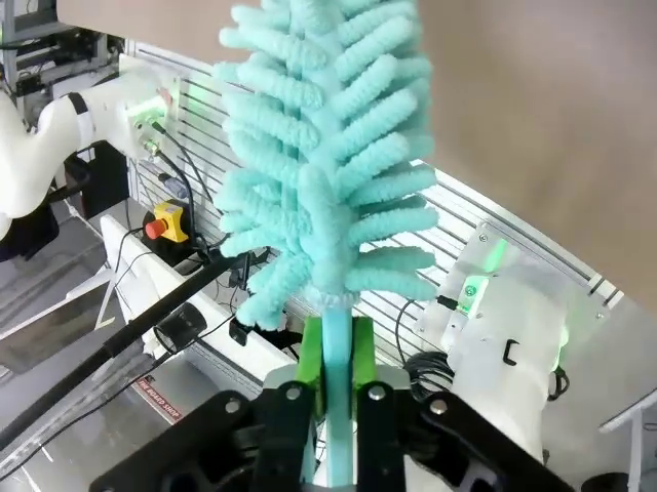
the spot at (395, 432) camera depth (m): 0.086
the spot at (73, 142) distance from lens (m): 0.542
depth to the spot at (487, 265) (m): 0.483
the spot at (520, 267) camera range (m): 0.454
the spot at (46, 408)/the spot at (567, 35) closer to camera: spot at (567, 35)
the spot at (180, 176) depth (from camera) (m): 0.762
est. distance the spot at (520, 267) to the spot at (46, 408) (m): 0.628
Distance (the spot at (180, 176), the spot at (73, 142)) (m): 0.261
